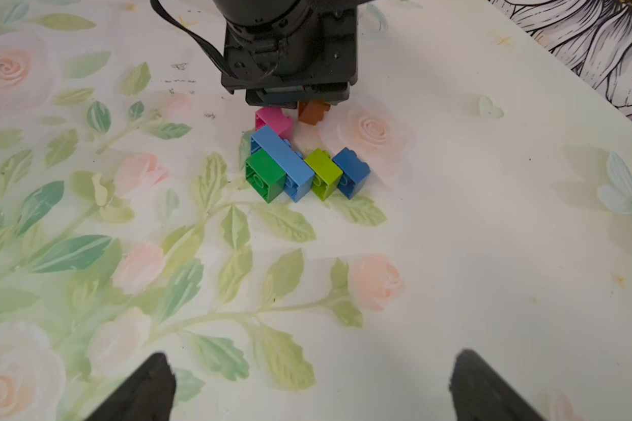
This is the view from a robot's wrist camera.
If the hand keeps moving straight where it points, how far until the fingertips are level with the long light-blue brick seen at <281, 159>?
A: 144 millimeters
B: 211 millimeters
B: 211 millimeters
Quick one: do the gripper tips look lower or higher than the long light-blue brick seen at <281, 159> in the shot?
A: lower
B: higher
A: lower
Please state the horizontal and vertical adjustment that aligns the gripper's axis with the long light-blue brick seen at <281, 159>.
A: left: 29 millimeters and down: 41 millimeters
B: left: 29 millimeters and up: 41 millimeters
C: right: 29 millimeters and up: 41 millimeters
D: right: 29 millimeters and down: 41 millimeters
A: left: 29 millimeters and down: 41 millimeters
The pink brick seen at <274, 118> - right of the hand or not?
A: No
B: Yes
A: No
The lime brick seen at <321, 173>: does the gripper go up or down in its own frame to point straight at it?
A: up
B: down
B: down
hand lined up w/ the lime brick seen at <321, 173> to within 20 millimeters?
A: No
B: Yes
A: No
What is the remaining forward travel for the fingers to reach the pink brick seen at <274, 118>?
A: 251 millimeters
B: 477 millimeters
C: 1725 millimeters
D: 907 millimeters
A: 251 millimeters
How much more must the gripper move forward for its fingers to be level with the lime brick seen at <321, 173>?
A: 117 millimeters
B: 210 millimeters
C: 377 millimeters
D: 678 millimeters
B: 210 millimeters
